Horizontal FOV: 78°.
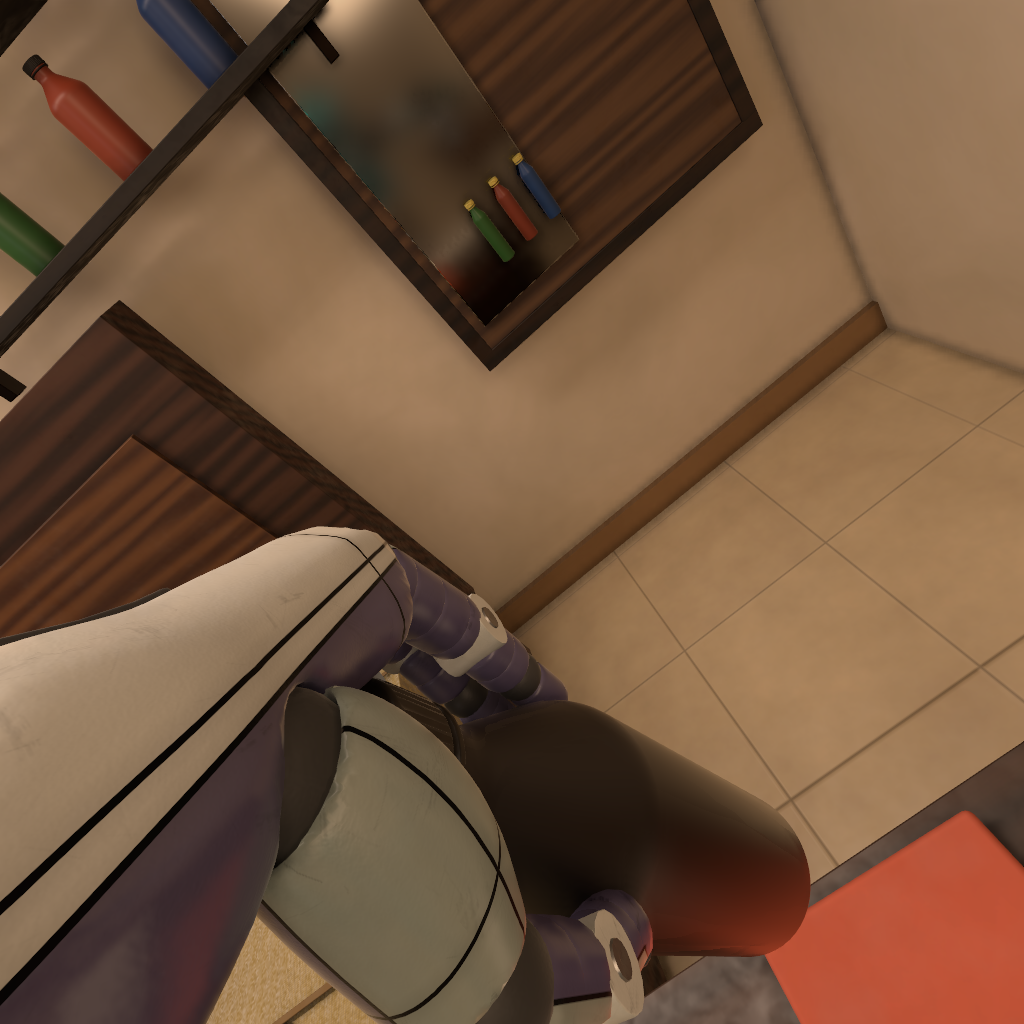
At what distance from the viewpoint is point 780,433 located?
67.54 inches

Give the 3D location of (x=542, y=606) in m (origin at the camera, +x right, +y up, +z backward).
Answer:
(0.091, -0.281, -1.882)

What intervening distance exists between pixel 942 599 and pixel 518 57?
4.140ft

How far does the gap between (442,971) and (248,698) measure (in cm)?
4.3

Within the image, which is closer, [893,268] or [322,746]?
[322,746]

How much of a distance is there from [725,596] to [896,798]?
1.795ft

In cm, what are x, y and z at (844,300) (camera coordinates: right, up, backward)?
(86.6, 55.1, -165.0)

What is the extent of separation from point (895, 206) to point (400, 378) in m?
1.124

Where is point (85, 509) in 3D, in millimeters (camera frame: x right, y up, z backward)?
(-807, 5, -1198)

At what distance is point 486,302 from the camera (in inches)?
51.49

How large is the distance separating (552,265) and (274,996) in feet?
4.380

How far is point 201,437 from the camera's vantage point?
1.202 metres

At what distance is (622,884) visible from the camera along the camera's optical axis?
14.2cm

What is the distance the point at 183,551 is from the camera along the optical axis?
1292 mm

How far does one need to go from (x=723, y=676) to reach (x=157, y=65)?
157.5 centimetres

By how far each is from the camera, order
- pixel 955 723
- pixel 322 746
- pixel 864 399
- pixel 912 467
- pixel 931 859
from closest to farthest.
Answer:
pixel 322 746 < pixel 931 859 < pixel 955 723 < pixel 912 467 < pixel 864 399

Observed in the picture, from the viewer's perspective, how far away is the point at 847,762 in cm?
113.6

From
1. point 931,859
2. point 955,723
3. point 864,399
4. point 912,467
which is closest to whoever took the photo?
point 931,859

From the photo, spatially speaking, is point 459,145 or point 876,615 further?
point 876,615

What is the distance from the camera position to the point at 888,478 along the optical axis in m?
1.429

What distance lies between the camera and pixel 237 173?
1177 mm

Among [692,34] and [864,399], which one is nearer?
[692,34]

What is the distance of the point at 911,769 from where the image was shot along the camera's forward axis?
107.0cm
